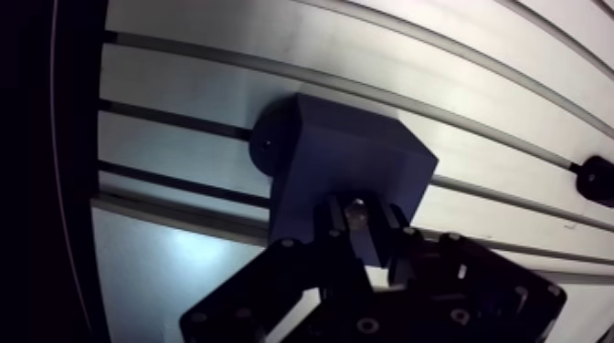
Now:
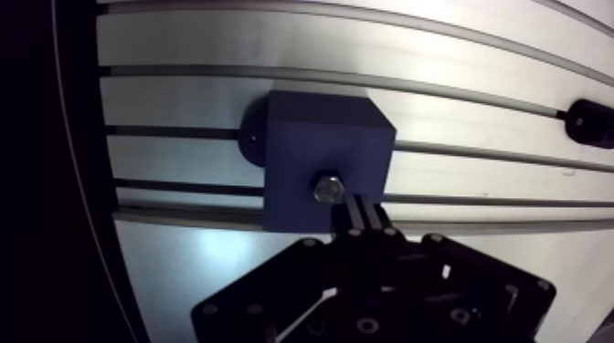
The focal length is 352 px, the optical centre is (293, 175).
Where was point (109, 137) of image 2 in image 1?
[101, 113]
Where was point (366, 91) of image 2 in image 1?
[397, 112]
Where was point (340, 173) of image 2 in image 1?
[366, 199]
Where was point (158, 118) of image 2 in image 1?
[162, 101]
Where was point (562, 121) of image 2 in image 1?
[574, 174]
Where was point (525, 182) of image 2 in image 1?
[528, 230]
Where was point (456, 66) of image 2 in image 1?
[489, 102]
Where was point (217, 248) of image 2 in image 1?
[201, 254]
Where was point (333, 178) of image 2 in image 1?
[360, 201]
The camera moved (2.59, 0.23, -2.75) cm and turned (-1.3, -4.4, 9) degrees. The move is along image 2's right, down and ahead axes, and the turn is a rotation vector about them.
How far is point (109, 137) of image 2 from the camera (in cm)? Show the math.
Match in image 1: (101, 113)
Lens distortion: too large to triangulate
Estimated depth ≈ 26.3 cm
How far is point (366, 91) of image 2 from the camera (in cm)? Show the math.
Match in image 1: (397, 112)
Lens distortion: small
With the camera's turn undone = (397, 112) rotated by (1.3, 4.4, -9) degrees = (415, 84)
Shift in x = 415 - 366 = 49 px
Pixels from centre = 415 - 293 = 122 px
Depth = (focal length * move right - pixels from centre * move ahead) / shift = (352 * 2.59 - 122 * (-2.75)) / 49 = (911.68 - (-335.5)) / 49 = 1247.18 / 49 = 25.5 cm
